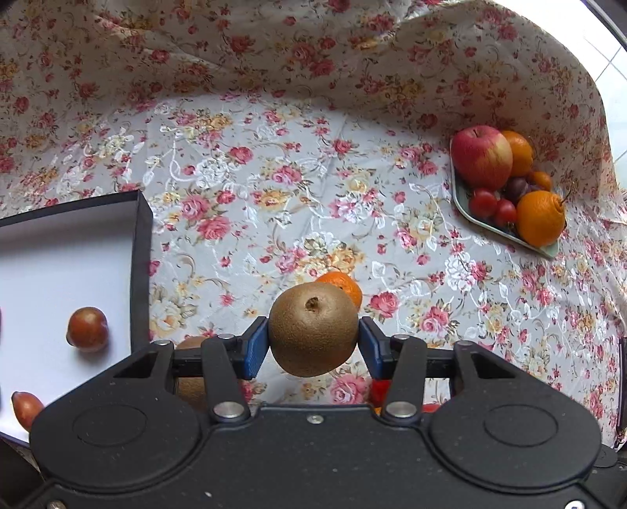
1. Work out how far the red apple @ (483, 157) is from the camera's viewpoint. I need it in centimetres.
Approx. 26.6 centimetres.
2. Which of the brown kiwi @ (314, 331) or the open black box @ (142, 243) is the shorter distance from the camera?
The brown kiwi.
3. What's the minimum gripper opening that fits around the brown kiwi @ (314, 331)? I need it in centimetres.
Approx. 4.2 centimetres.
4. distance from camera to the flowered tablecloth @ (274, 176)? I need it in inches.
Approx. 11.1 inches.
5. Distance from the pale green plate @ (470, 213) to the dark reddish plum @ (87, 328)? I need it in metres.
Approx. 0.390 metres.
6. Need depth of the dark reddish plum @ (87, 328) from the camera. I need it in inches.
Approx. 6.5 inches.
